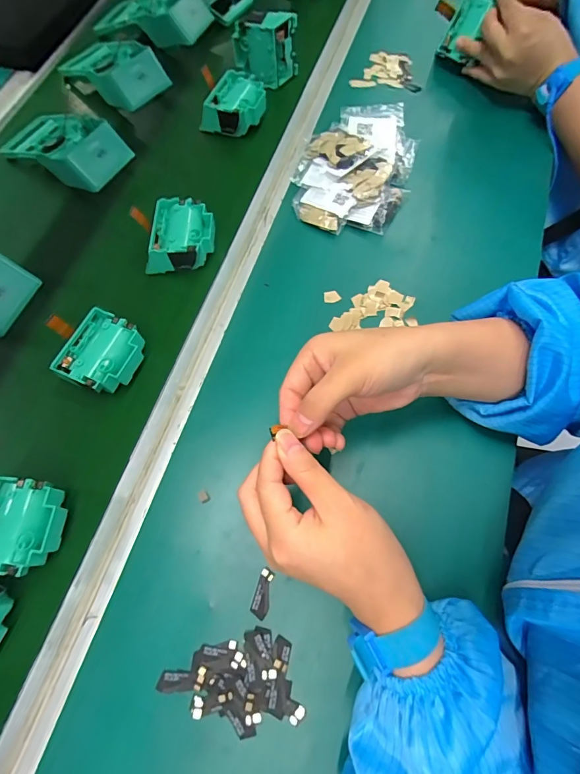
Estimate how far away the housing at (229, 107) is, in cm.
53.0
